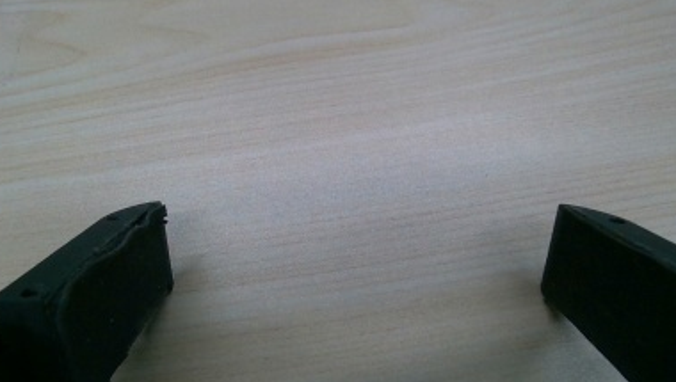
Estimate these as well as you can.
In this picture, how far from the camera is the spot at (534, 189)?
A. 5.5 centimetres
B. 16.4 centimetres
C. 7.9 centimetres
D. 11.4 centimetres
D
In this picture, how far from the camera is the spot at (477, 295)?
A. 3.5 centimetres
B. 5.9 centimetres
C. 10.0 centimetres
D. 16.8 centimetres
C
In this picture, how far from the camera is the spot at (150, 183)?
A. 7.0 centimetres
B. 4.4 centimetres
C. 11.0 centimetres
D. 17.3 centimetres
C
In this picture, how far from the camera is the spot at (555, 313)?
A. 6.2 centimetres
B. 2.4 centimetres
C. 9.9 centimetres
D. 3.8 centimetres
C
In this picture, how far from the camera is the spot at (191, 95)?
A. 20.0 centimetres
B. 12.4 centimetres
B
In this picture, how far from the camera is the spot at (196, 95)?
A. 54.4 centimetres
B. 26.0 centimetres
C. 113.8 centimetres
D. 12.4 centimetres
D
